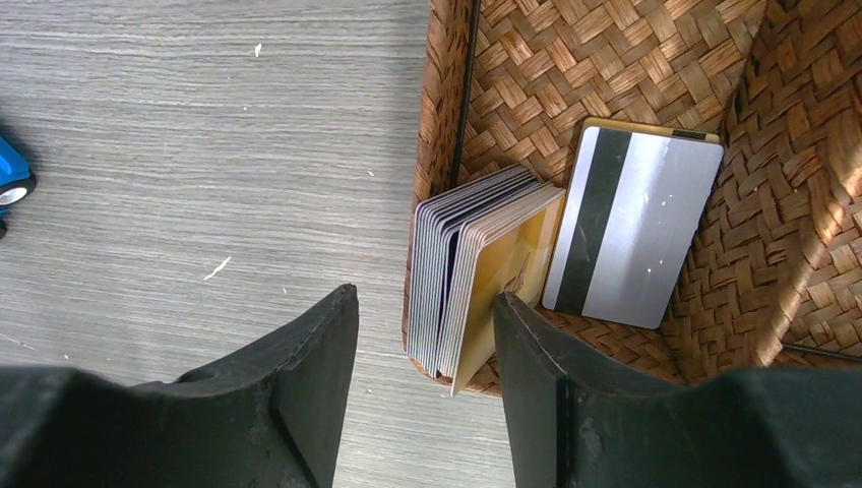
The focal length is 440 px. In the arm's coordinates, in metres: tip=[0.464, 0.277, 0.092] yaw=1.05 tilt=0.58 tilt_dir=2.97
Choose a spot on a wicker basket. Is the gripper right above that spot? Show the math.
Wicker basket: at (672, 63)
Going straight down, the gripper lands at: (424, 295)
Gap right in the image ~ 0.084 m
Gap up in the image ~ 0.077 m
Image right, in the arm's axes = (cos(yaw), sin(yaw)) = (cos(1.05), sin(1.05)) = (0.498, 0.867)
Image up, in the arm's axes = (-sin(yaw), cos(yaw)) = (-0.867, 0.498)
Move = gap right * image right + gap up * image up = 0.084 * (0.498, 0.867) + 0.077 * (-0.867, 0.498) = (-0.025, 0.111) m
New position = tip + move = (0.464, 0.277) + (-0.025, 0.111) = (0.439, 0.388) m
Distance to move = sqrt((-0.025)**2 + 0.111**2) = 0.114 m
Lined up (within 0.02 m)? 0.114 >= 0.02, so no
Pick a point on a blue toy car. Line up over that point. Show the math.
Blue toy car: at (16, 178)
Going straight down, the gripper lands at: (424, 295)
Gap right in the image ~ -0.239 m
Gap up in the image ~ 0.019 m
Image right, in the arm's axes = (cos(yaw), sin(yaw)) = (cos(1.05), sin(1.05)) = (0.498, 0.867)
Image up, in the arm's axes = (-sin(yaw), cos(yaw)) = (-0.867, 0.498)
Move = gap right * image right + gap up * image up = -0.239 * (0.498, 0.867) + 0.019 * (-0.867, 0.498) = (-0.135, -0.198) m
New position = tip + move = (0.464, 0.277) + (-0.135, -0.198) = (0.329, 0.079) m
Distance to move = sqrt((-0.135)**2 + (-0.198)**2) = 0.240 m
Already lined up (within 0.02 m)? 0.240 >= 0.02, so no
